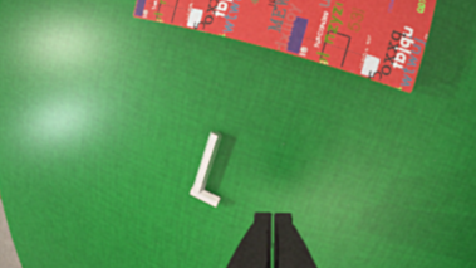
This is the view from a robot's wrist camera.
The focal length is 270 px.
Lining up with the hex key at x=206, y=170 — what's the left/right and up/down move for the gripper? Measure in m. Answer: Left 0.046 meters and up 0.015 meters
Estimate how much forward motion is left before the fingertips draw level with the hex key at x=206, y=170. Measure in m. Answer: Around 0.039 meters
